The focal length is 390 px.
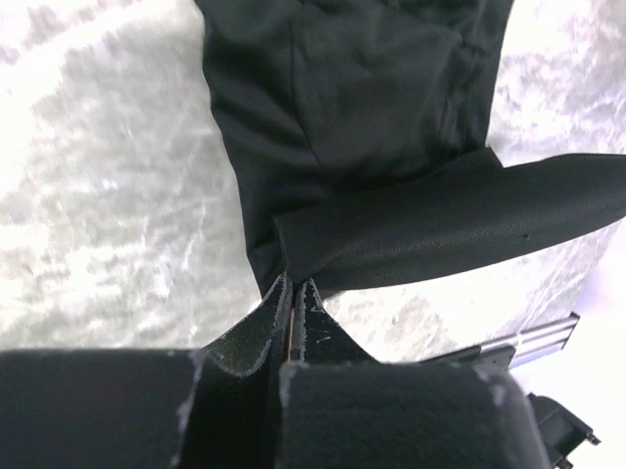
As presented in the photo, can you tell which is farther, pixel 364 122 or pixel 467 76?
pixel 467 76

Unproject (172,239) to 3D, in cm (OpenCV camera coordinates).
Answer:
(-8.6, 0.3, 24.1)

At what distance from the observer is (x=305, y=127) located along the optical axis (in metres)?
0.247

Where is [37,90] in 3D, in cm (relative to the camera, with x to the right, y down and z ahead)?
(-12.5, -6.5, 17.7)

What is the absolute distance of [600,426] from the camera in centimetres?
64.8

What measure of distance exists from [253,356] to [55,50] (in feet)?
0.583

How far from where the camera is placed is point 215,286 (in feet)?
0.895

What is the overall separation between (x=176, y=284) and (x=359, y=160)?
0.487ft

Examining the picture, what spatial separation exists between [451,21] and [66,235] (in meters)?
0.271

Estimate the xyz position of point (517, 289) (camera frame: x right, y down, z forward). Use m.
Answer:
(0.267, 0.072, 0.509)

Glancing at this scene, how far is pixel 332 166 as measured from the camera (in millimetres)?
264

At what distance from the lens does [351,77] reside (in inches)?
9.64

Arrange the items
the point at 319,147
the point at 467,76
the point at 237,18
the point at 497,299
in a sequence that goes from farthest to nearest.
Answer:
the point at 497,299, the point at 467,76, the point at 319,147, the point at 237,18

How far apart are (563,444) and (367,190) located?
0.372 meters

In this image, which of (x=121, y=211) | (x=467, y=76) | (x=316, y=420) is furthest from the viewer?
(x=467, y=76)

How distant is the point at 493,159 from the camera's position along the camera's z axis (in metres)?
0.332

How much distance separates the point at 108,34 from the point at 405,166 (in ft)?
0.673

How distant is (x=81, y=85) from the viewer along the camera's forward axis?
0.185 m

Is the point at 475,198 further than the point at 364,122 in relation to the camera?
No

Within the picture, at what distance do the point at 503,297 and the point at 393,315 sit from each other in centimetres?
19.4

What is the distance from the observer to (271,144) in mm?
240

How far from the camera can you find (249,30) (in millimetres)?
199
